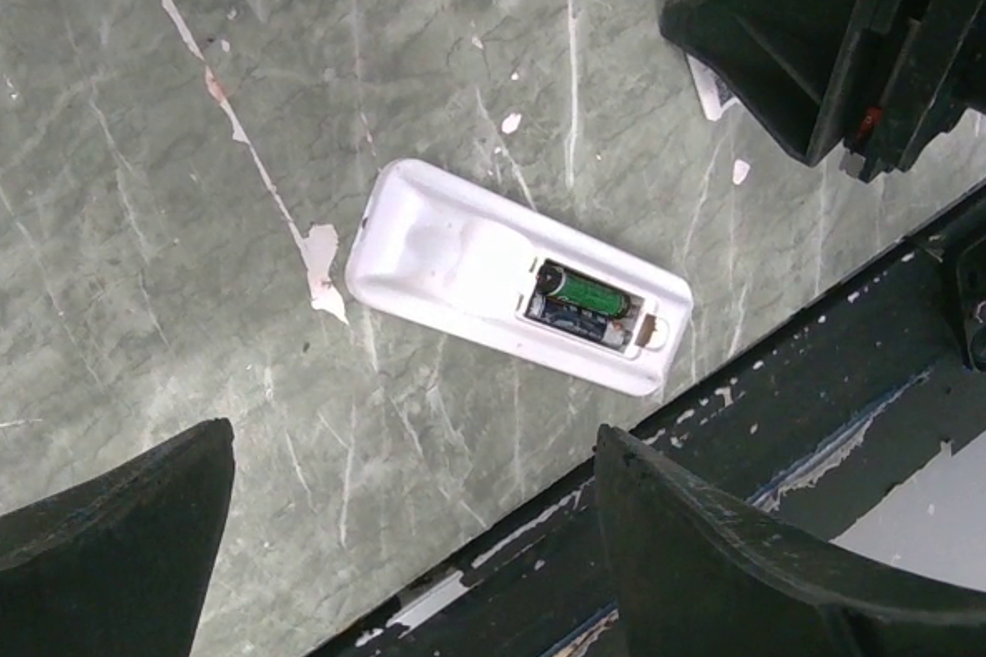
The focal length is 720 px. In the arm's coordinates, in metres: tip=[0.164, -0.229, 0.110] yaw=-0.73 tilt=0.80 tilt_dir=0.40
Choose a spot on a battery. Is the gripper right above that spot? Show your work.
Battery: at (562, 283)
Spot straight below the gripper: (303, 356)
Error right in the image ≈ 0.085 m
Error up in the image ≈ 0.024 m
Image right, in the arm's axes = (cos(yaw), sin(yaw)) = (cos(-0.73), sin(-0.73)) = (0.745, -0.667)
Image up, in the arm's axes = (-sin(yaw), cos(yaw)) = (0.667, 0.745)
Move = error right × image right + error up × image up = 0.085 × (0.745, -0.667) + 0.024 × (0.667, 0.745) = (0.079, -0.039) m
Target = tip + move = (0.164, -0.229) + (0.079, -0.039) = (0.243, -0.268) m
Length of the move = √(0.079² + (-0.039)²) = 0.088 m
Lined up (within 0.02 m)? 0.088 ≥ 0.02, so no
